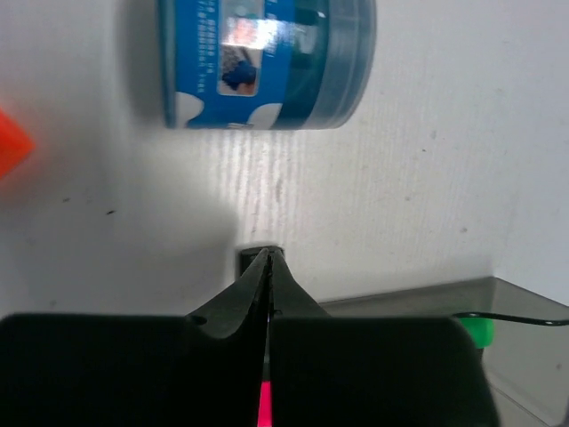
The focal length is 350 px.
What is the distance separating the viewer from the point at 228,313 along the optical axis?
8.2cm

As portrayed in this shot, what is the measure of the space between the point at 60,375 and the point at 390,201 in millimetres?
199

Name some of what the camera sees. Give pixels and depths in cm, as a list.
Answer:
- blue roll (267, 61): 10.8 cm
- green cap (481, 331): 23.3 cm

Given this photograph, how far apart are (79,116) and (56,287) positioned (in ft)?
0.260

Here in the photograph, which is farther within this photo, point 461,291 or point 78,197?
point 461,291

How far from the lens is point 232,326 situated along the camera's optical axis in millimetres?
72

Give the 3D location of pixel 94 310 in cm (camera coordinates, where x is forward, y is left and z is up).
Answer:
(16.9, 9.3, -4.5)

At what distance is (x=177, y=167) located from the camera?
166 mm

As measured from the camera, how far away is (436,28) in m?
0.192

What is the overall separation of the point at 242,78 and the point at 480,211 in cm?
19.5

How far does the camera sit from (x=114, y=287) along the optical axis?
0.556 feet

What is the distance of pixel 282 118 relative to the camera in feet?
0.424

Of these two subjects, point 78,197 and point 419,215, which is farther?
point 419,215

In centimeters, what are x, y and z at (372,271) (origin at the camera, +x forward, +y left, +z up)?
(21.6, -5.5, -3.3)

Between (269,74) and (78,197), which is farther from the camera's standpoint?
(78,197)

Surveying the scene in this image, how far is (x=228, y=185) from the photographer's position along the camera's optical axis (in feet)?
0.577

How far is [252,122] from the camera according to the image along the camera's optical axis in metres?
0.129

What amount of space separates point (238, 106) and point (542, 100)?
0.220 metres
